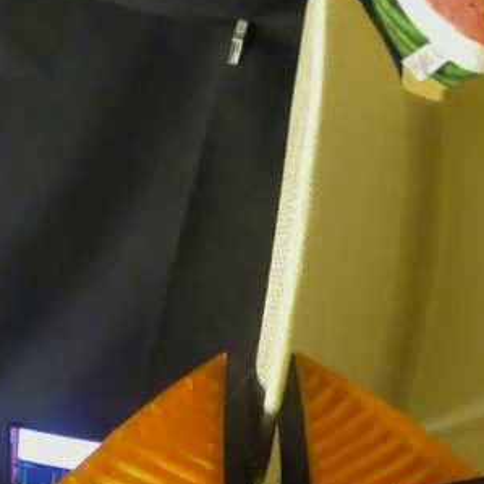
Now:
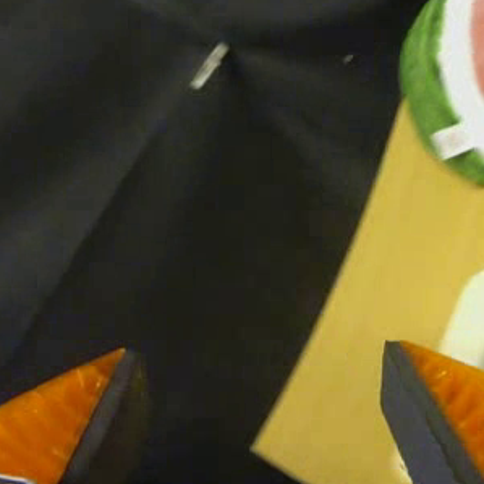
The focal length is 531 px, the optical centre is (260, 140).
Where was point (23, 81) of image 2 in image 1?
[85, 112]
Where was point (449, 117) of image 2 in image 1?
[417, 39]
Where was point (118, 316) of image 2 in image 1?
[241, 284]
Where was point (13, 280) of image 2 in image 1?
[141, 279]
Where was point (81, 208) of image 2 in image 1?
[176, 201]
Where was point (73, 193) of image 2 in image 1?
[165, 190]
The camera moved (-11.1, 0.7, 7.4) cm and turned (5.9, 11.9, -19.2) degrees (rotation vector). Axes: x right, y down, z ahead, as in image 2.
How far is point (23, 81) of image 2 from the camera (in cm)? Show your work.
In image 1: (85, 112)
Lens distortion: too large to triangulate
Depth by eye ≈ 85.8 cm
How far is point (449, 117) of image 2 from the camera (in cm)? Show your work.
In image 1: (417, 39)
Lens distortion: too large to triangulate
Depth by eye ≈ 50.7 cm
